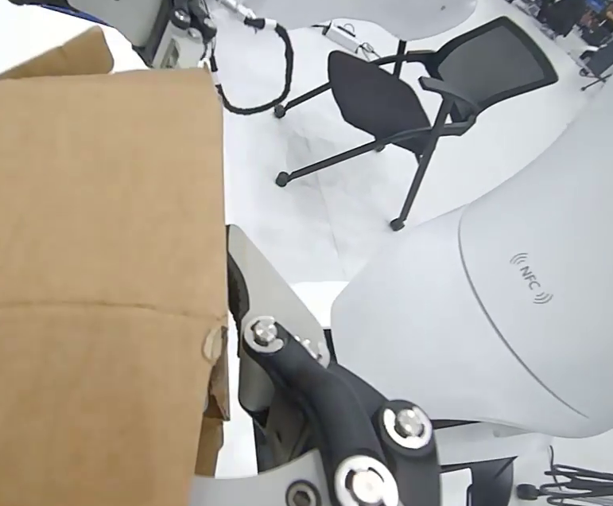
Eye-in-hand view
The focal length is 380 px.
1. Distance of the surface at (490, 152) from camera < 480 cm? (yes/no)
Yes
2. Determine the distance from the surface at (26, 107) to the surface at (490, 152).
312 cm
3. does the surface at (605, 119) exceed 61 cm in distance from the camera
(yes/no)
No
